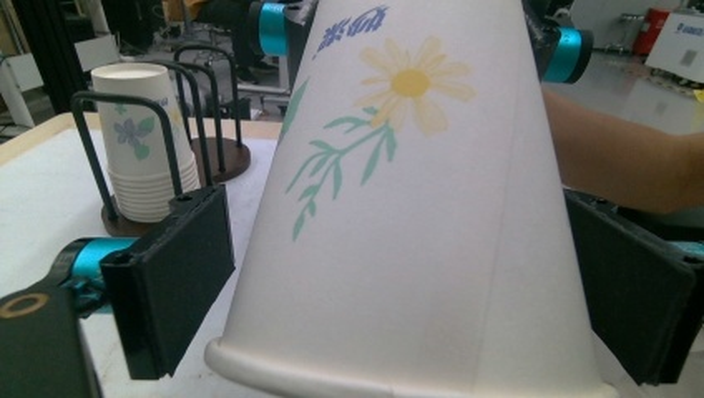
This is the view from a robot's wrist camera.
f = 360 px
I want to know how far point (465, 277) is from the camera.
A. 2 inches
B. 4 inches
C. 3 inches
C
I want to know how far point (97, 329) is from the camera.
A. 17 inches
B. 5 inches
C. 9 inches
C
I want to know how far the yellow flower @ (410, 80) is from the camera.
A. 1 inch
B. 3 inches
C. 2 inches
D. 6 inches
B
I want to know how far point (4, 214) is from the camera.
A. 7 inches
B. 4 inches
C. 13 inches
C
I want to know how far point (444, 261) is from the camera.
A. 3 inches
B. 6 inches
A
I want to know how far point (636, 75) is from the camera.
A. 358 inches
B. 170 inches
B
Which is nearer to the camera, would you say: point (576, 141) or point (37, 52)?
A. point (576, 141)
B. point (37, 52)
A
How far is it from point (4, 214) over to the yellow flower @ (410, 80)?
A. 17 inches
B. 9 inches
A
